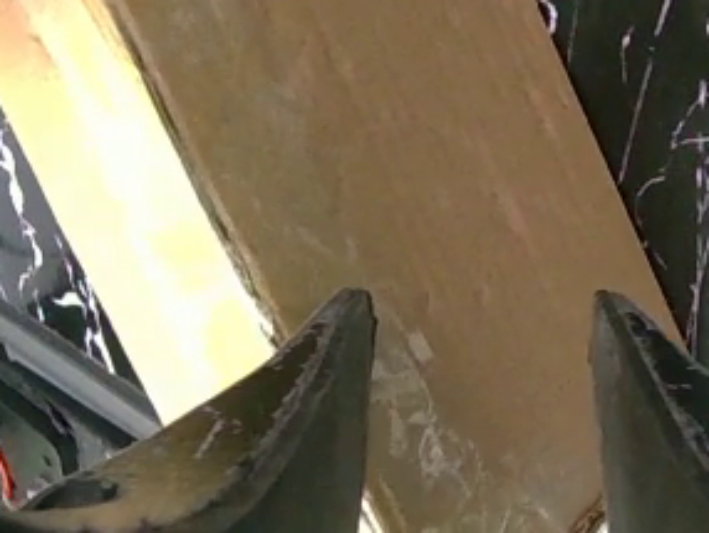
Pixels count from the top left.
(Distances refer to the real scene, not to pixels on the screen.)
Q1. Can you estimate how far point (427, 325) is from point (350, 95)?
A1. 4.1 cm

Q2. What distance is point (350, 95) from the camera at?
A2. 16.3 cm

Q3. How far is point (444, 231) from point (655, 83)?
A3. 5.7 cm

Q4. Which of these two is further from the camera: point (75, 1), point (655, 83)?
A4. point (655, 83)

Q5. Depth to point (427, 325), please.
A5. 16.4 cm

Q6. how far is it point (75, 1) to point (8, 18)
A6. 2.4 cm

